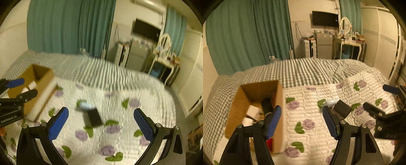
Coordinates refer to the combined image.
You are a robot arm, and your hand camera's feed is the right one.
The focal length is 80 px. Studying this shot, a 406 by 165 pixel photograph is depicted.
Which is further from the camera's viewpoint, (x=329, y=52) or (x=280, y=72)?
(x=329, y=52)

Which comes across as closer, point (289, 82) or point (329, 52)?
point (289, 82)

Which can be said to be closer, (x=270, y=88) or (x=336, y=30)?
(x=270, y=88)

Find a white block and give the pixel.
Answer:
(253,111)

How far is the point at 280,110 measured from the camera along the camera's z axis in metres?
0.11

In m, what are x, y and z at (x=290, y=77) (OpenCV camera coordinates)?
(-0.055, -0.046, 0.394)

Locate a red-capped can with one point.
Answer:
(269, 143)

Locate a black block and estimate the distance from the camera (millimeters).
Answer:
[342, 109], 250 millimeters

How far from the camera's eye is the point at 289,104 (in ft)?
1.00

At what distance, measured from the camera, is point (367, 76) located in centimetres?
27.7

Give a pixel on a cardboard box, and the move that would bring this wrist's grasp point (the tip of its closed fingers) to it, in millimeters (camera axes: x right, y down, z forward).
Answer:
(245, 101), offset (-240, 28, 136)

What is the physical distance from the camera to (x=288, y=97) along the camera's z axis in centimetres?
32.3

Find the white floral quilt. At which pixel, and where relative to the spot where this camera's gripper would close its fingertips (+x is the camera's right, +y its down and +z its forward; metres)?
(314, 127), offset (0.048, 0.107, 0.118)

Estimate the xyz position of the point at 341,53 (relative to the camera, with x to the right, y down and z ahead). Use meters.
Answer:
(1.022, -0.858, 1.676)

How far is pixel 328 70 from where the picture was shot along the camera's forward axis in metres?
0.43

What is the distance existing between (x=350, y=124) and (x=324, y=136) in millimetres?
111

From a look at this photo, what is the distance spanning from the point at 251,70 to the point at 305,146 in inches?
23.06

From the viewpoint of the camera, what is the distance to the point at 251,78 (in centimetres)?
41.5

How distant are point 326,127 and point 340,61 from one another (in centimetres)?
49.5

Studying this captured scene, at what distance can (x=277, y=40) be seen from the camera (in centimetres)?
177.7

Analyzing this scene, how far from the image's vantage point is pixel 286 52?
2.04 metres

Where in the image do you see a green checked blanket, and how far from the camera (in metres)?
[299, 73], 0.403 metres

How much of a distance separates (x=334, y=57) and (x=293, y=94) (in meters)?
2.18
